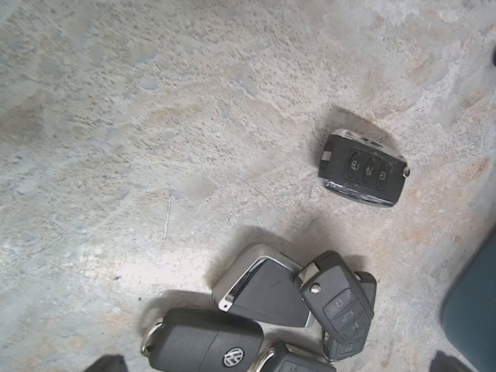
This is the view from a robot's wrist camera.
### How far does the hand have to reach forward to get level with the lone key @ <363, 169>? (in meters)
Roughly 0.10 meters.

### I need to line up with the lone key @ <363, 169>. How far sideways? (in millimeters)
Right: 47 millimeters.

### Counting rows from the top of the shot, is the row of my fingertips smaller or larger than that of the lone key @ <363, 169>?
Larger.

